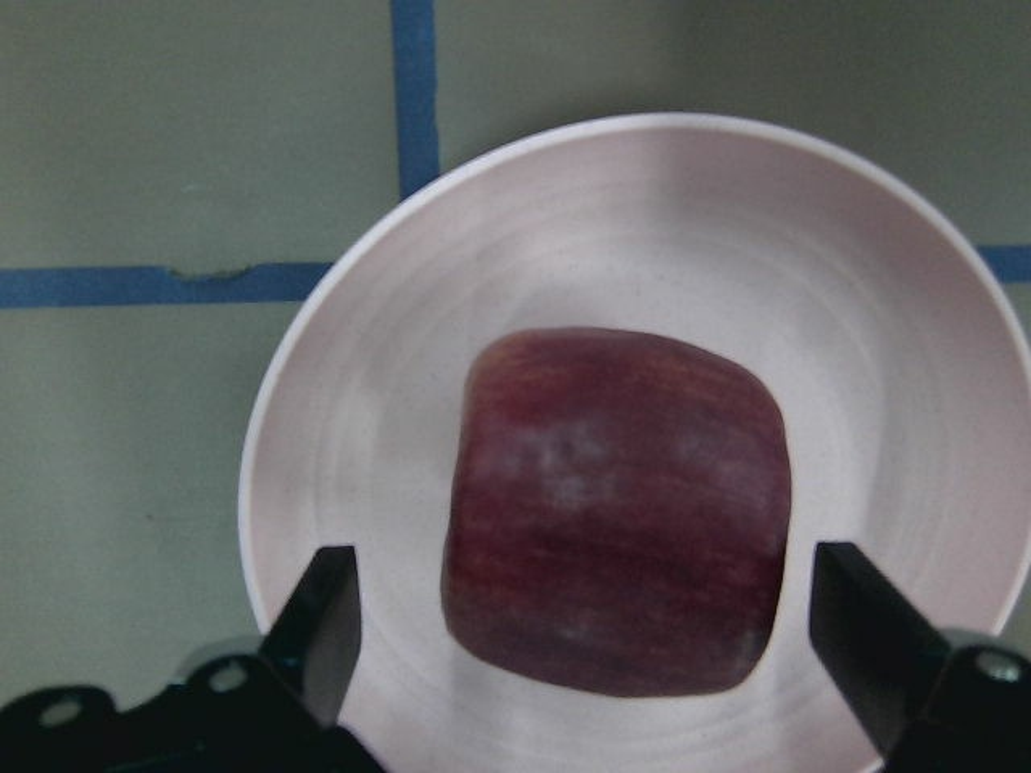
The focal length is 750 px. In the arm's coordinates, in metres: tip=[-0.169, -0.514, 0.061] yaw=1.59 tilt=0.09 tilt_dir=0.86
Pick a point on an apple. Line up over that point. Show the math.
Apple: pixel (621, 490)
Going straight down, the gripper lands at: (582, 566)
Error right in the picture: about 0.004 m
Error up in the picture: about 0.029 m
Picture right, in the arm's axes = (cos(yaw), sin(yaw)) = (cos(1.59), sin(1.59)) = (-0.019, 1.000)
Picture up, in the arm's axes = (-sin(yaw), cos(yaw)) = (-1.000, -0.019)
Move = error right * picture right + error up * picture up = 0.004 * (-0.019, 1.000) + 0.029 * (-1.000, -0.019) = (-0.029, 0.003) m
Target = tip + move = (-0.169, -0.514) + (-0.029, 0.003) = (-0.198, -0.511) m
Length of the move = sqrt((-0.029)^2 + 0.003^2) = 0.029 m
Lined up already (within 0.02 m)? 0.029 >= 0.02, so no
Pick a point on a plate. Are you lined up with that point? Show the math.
Plate: pixel (735, 237)
Going straight down, the gripper lands at: (582, 566)
Error right in the picture: about 0.041 m
Error up in the picture: about 0.065 m
Picture right, in the arm's axes = (cos(yaw), sin(yaw)) = (cos(1.59), sin(1.59)) = (-0.019, 1.000)
Picture up, in the arm's axes = (-sin(yaw), cos(yaw)) = (-1.000, -0.019)
Move = error right * picture right + error up * picture up = 0.041 * (-0.019, 1.000) + 0.065 * (-1.000, -0.019) = (-0.066, 0.040) m
Target = tip + move = (-0.169, -0.514) + (-0.066, 0.040) = (-0.235, -0.474) m
Length of the move = sqrt((-0.066)^2 + 0.040^2) = 0.077 m
Lined up (within 0.02 m)? 0.077 >= 0.02, so no
